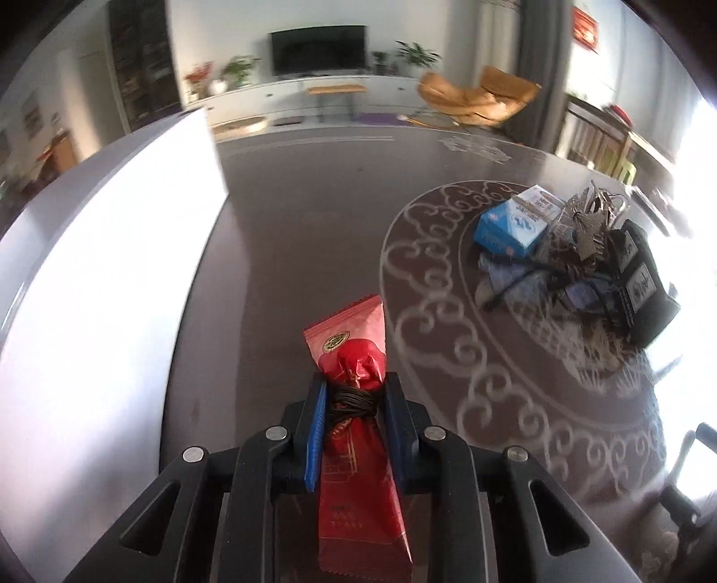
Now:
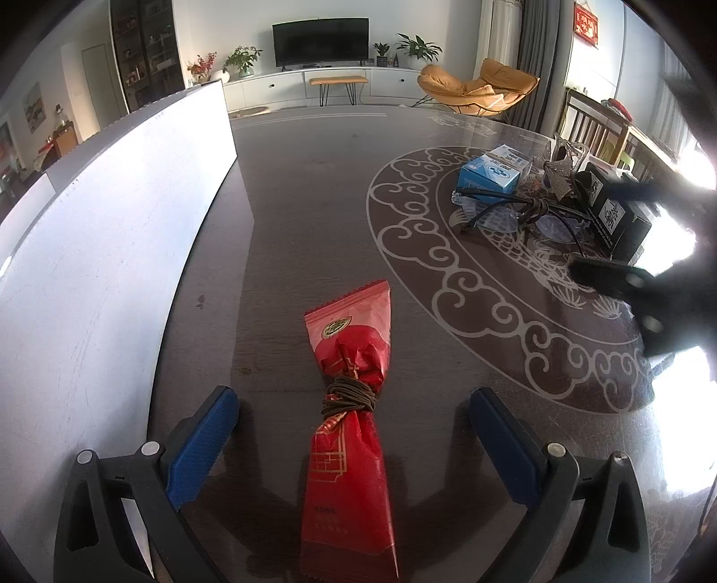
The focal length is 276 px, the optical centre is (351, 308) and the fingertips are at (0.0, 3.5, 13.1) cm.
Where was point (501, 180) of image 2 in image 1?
[524, 236]
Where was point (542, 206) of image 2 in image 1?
[576, 275]
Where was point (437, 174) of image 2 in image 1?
[458, 225]
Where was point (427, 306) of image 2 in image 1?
[452, 422]
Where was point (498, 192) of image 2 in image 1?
[529, 255]
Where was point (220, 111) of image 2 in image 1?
[205, 145]
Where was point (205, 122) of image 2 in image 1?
[191, 157]
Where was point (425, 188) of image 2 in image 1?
[445, 248]
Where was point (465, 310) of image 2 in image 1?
[491, 425]
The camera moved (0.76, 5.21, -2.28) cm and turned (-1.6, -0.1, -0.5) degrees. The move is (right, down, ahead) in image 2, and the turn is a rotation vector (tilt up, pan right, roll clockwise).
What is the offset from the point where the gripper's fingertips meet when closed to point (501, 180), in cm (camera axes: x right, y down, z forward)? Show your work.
In image 1: (524, 236)
Lens distortion: too large to triangulate
Estimated depth ≈ 18.8 cm
Right of the camera ≈ 12.5 cm
Down from the camera ≈ -10.7 cm
From the fingertips = (right, down, depth) - fingertips = (12.5, -10.7, 18.8) - (0.0, 3.5, 13.1) = (12.5, -14.2, 5.7) cm
If I closed now, would that point be between the fingertips? no
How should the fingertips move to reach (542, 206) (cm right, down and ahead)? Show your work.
In image 1: (576, 275)
Lens distortion: too large to triangulate
Estimated depth ≈ 18.2 cm
Right of the camera ≈ 16.3 cm
Down from the camera ≈ -8.7 cm
From the fingertips = (right, down, depth) - fingertips = (16.3, -8.7, 18.2) - (0.0, 3.5, 13.1) = (16.3, -12.2, 5.1) cm
If I closed now, would that point be between the fingertips? no
